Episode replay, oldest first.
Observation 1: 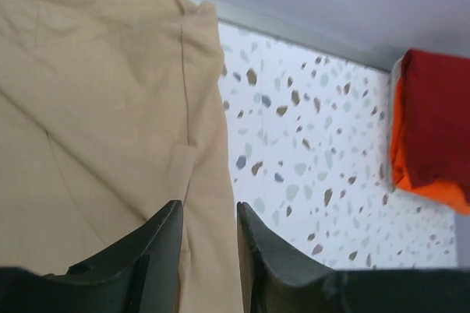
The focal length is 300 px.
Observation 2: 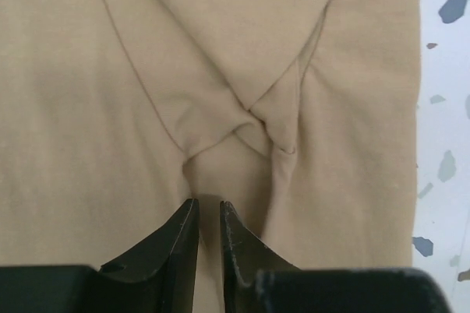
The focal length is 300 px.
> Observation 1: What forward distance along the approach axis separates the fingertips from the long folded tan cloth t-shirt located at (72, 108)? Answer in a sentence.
That'd be 11.2 centimeters.
